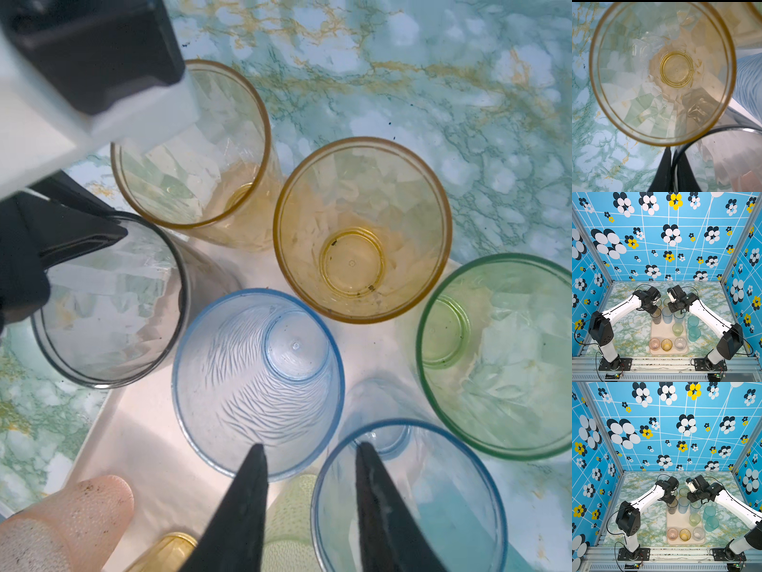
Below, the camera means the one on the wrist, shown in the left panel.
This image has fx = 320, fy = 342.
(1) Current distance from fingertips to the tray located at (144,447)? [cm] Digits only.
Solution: 27
